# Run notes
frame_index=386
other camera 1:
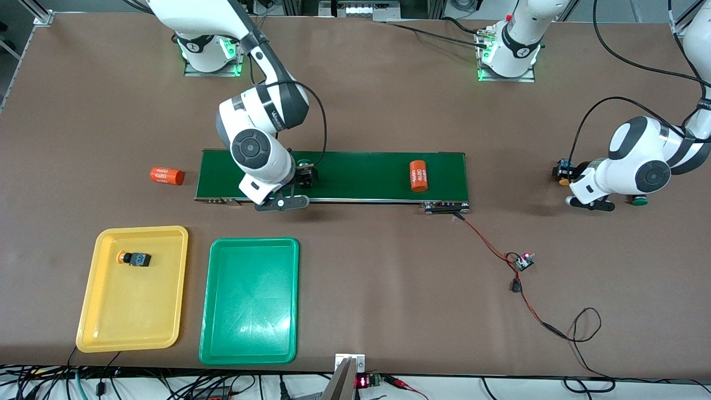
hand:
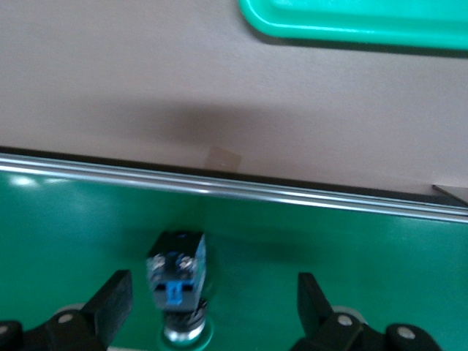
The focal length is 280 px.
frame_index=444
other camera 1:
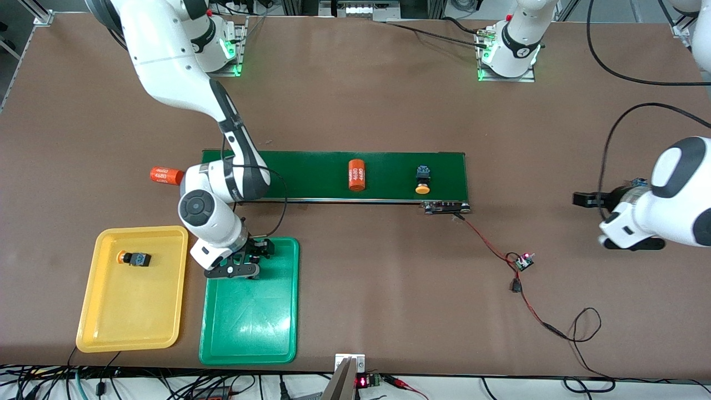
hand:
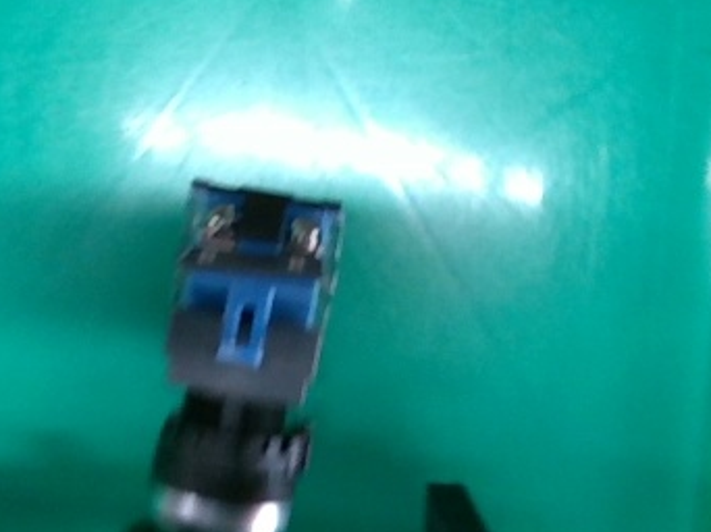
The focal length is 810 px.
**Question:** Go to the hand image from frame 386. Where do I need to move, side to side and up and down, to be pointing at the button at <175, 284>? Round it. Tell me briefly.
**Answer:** Jog 1 inch to the left and 0 inches down.

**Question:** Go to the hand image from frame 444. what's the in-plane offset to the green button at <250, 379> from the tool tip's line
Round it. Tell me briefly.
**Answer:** Move the gripper 0 inches to the right and 1 inch up.

